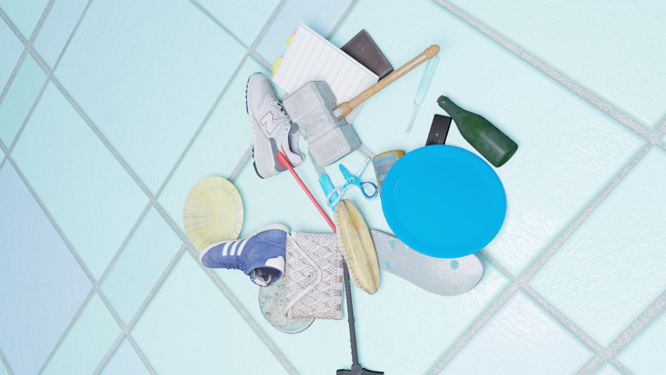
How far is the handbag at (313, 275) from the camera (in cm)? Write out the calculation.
Edges: (314, 232), (314, 319)
Physical size across the view ~ 17.9 cm
Size in the image = 319 - 232 = 87 px
Focal length ~ 480 px
Distance = focal length * physical size / size in the image = 480 * 17.9 / 87 = 98.8 cm
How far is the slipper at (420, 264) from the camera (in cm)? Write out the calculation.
Edges: (375, 248), (484, 275)
Physical size across the view ~ 21.7 cm
Size in the image = sqrt((484 - 375)**2 + (275 - 248)**2) = 112 px
Distance = focal length * physical size / size in the image = 480 * 21.7 / 112 = 93.0 cm
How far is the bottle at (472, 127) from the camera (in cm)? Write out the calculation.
Edges: (439, 97), (509, 159)
Physical size across the view ~ 17.5 cm
Size in the image = sqrt((509 - 439)**2 + (159 - 97)**2) = 94 px
Distance = focal length * physical size / size in the image = 480 * 17.5 / 94 = 89.4 cm
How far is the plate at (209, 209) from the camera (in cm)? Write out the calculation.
Edges: (203, 178), (202, 250)
Physical size across the view ~ 17.4 cm
Size in the image = sqrt((203 - 202)**2 + (250 - 178)**2) = 72 px
Distance = focal length * physical size / size in the image = 480 * 17.4 / 72 = 116.0 cm
